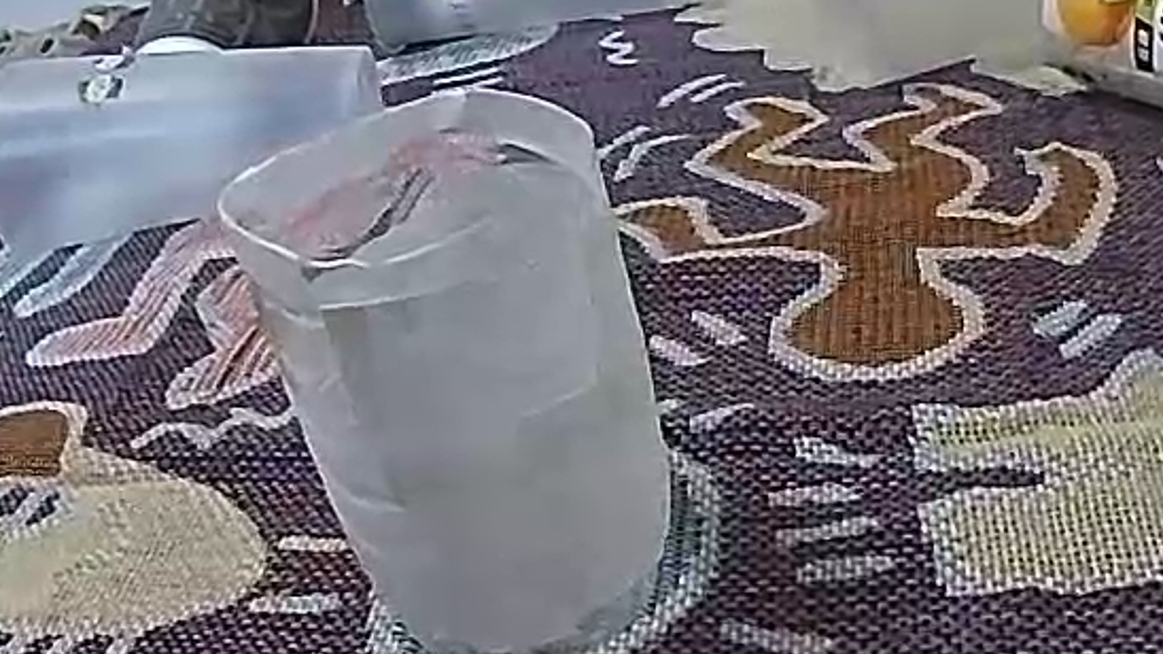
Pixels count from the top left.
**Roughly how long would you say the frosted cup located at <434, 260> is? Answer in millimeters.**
112 mm.

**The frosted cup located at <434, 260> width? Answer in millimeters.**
64 mm.

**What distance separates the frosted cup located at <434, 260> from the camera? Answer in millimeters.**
209 mm.

